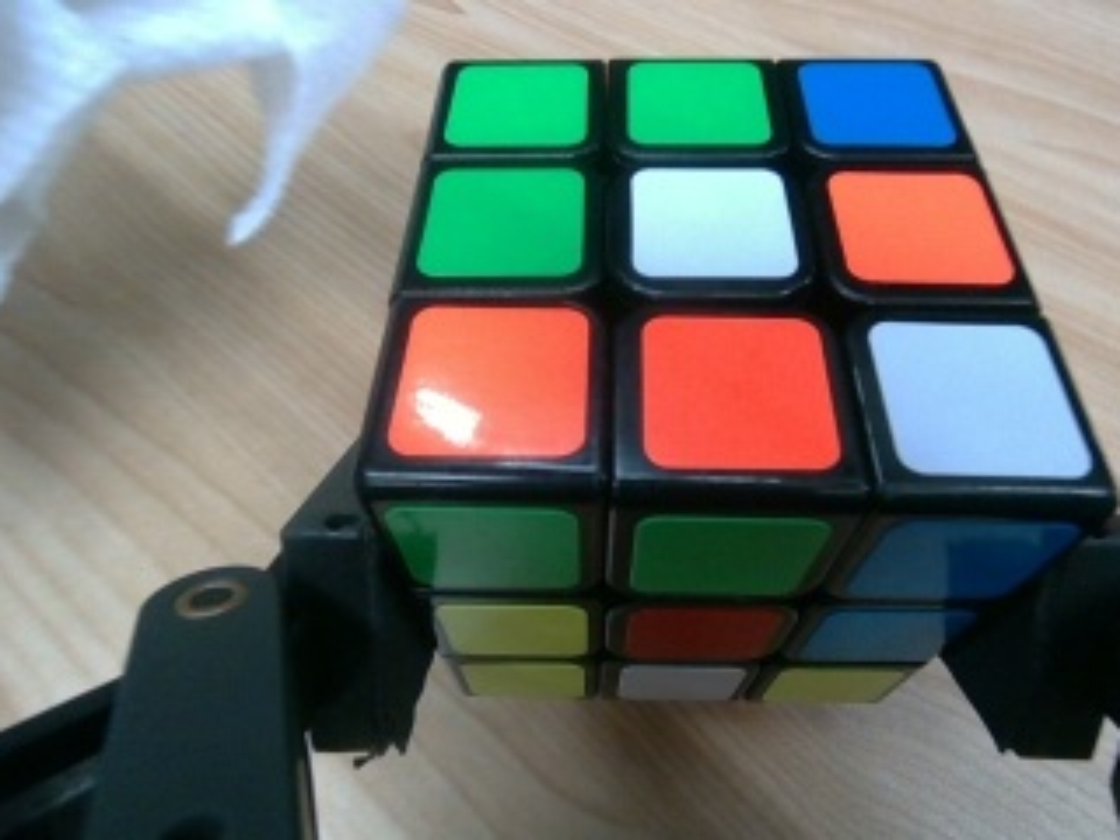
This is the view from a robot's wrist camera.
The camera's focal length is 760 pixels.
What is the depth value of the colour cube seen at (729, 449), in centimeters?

Looks like 5.0cm.

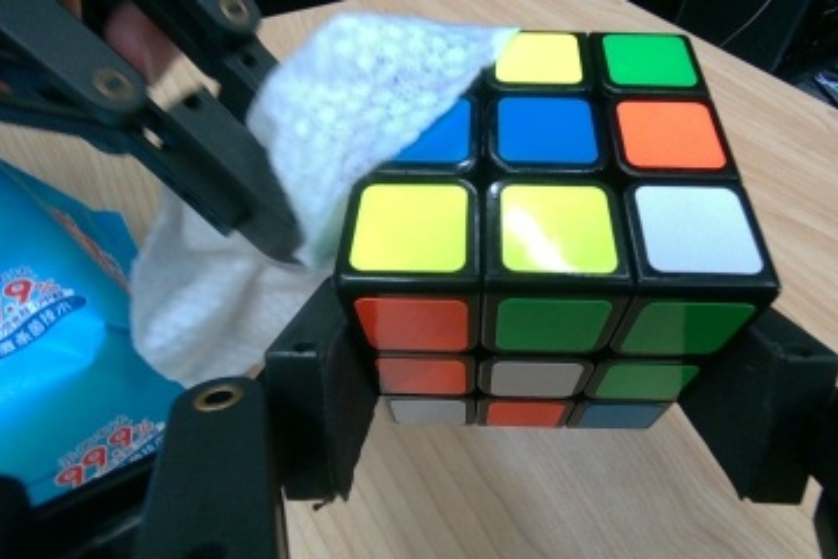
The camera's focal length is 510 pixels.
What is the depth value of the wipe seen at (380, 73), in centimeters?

Looks like 8.3cm.

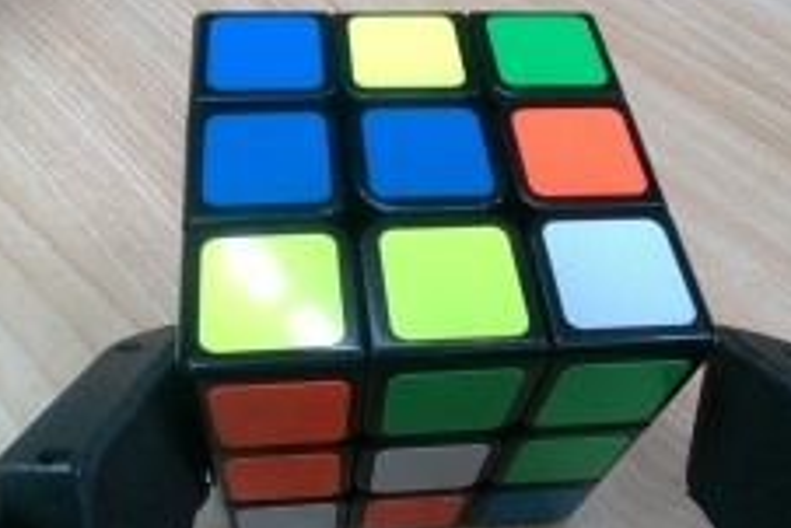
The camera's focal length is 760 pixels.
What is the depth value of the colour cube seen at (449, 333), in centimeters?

Looks like 6.7cm.

